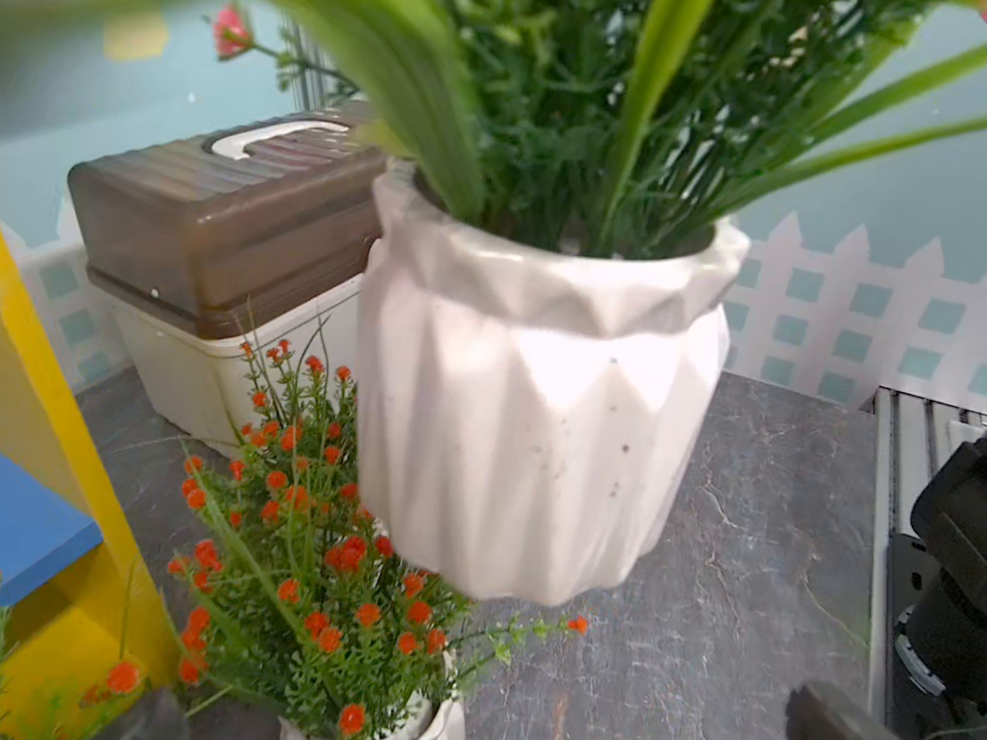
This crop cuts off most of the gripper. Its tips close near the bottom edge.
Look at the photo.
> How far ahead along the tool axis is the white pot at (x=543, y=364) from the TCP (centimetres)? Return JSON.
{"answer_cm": 2.1}
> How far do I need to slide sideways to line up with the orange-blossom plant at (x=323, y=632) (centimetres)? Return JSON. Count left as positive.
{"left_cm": 5.6}
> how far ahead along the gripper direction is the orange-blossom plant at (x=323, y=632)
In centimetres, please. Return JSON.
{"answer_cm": 8.9}
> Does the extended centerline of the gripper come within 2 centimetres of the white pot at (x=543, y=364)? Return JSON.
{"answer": false}
